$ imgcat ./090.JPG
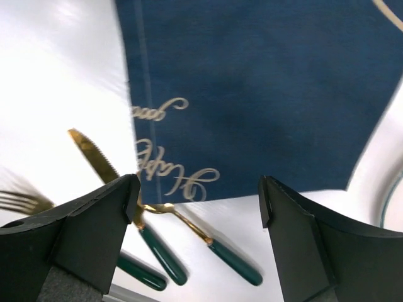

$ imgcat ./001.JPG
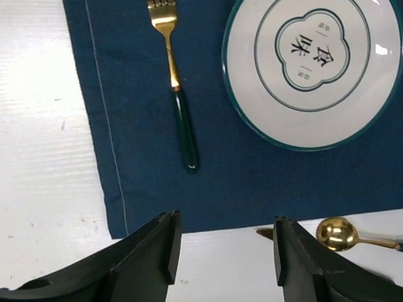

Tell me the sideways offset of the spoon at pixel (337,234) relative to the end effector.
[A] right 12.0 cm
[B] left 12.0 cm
[A] right 12.0 cm

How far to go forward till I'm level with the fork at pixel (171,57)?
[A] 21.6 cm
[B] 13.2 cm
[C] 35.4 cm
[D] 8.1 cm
[A] 21.6 cm

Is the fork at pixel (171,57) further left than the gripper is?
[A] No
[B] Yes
[B] Yes

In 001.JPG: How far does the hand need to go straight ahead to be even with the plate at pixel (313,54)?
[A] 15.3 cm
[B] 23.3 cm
[B] 23.3 cm

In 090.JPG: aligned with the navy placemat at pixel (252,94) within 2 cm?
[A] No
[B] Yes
[A] No

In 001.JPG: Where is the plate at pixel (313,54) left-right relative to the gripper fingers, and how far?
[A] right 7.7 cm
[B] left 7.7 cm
[A] right 7.7 cm

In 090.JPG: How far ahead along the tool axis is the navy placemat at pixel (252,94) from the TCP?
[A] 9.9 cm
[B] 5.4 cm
[A] 9.9 cm

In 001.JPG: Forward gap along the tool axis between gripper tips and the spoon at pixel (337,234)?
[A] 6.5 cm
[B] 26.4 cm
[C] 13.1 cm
[C] 13.1 cm

